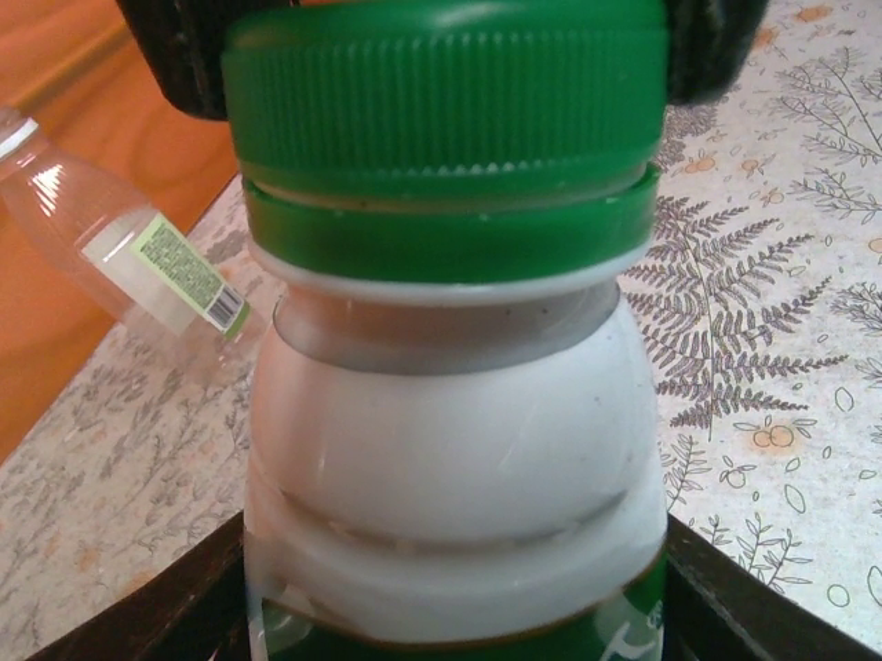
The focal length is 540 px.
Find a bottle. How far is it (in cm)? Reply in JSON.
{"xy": [90, 221], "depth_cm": 30.1}
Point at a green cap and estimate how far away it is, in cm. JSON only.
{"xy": [430, 103], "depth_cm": 4.5}
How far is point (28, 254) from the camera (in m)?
0.52
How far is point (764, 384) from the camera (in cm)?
21.6
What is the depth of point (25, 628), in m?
0.31
